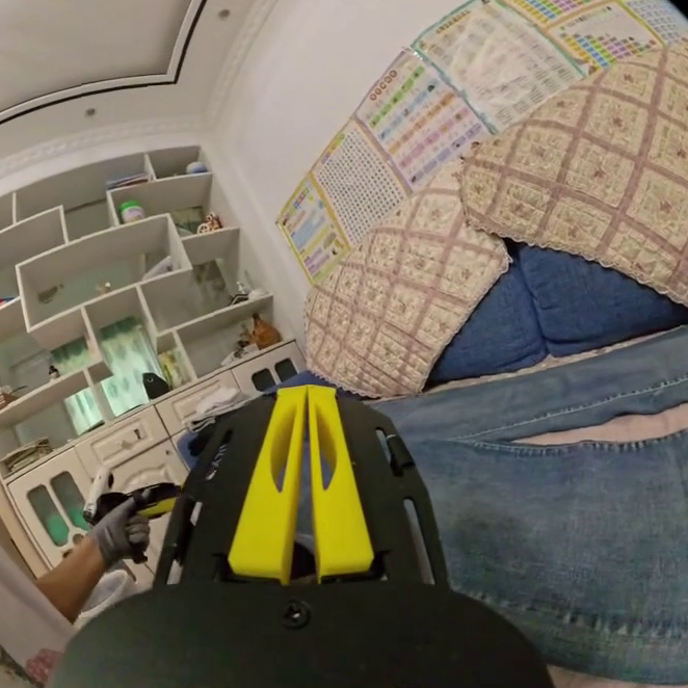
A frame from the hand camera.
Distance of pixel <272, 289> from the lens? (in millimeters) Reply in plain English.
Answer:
From where the picture was taken, pixel <272, 289> is about 2714 mm away.
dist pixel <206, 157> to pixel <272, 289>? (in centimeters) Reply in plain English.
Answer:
The estimated distance from pixel <272, 289> to pixel <206, 157> is 173.6 cm.
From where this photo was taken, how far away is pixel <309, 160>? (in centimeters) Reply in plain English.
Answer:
The z-distance from the camera to pixel <309, 160> is 210.7 cm.
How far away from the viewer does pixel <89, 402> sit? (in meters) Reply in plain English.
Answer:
Pixel <89, 402> sits 1.940 m from the camera.
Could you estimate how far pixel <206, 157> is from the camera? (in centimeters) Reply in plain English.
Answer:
From where the picture was taken, pixel <206, 157> is about 265.9 cm away.
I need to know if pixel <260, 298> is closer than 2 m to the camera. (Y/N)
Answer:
N
